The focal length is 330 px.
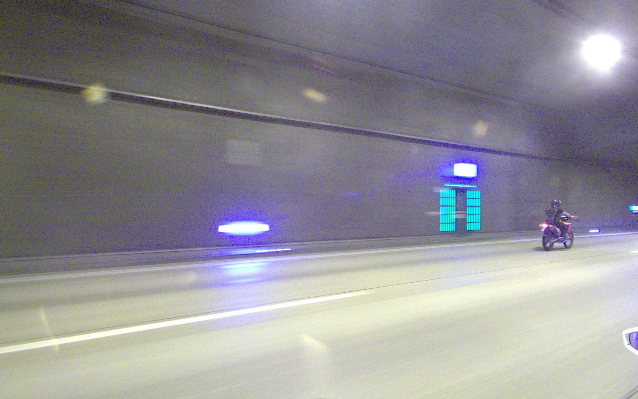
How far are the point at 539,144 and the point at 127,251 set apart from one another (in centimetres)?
2053

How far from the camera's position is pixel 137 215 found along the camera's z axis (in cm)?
833

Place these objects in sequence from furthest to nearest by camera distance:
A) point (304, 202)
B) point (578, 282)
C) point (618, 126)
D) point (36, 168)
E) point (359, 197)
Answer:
point (618, 126) → point (359, 197) → point (304, 202) → point (36, 168) → point (578, 282)

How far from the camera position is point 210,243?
9215mm

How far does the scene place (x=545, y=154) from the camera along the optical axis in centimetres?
1859

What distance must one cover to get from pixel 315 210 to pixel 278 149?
7.56 ft

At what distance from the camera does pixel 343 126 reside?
11638 mm

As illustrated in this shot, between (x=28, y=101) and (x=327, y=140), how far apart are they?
781 cm

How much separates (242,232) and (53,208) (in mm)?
4463

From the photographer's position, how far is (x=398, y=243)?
11530 mm

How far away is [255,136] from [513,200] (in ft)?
46.5

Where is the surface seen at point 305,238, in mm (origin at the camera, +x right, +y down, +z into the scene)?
(-540, 1164, 10811)

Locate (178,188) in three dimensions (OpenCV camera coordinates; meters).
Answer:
(-3.86, -0.35, 8.86)

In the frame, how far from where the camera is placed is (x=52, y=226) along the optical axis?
743 cm

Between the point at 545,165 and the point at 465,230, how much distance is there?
25.7ft

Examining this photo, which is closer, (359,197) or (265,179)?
(265,179)

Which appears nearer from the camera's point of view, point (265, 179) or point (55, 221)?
point (55, 221)

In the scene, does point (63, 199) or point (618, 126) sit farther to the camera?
point (618, 126)

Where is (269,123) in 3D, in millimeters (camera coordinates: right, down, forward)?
(-1613, -2347, 10255)

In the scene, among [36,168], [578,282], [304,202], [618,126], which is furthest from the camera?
[618,126]

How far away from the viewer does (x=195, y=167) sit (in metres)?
9.09

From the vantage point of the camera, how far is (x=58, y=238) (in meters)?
7.51

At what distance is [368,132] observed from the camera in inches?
481
